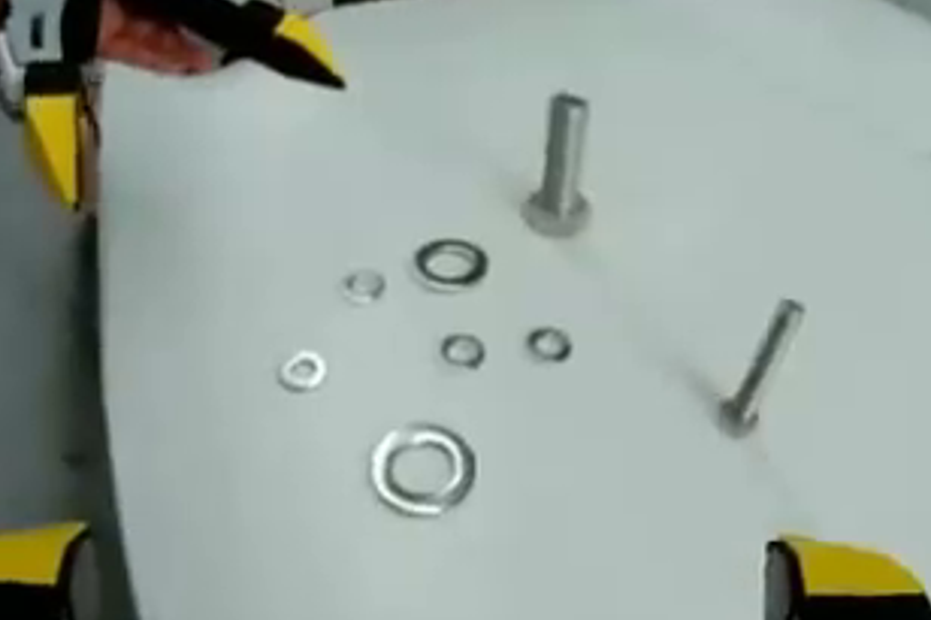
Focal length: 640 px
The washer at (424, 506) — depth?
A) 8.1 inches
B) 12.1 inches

A) 8.1 inches

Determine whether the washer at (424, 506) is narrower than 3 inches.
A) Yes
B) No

A) Yes

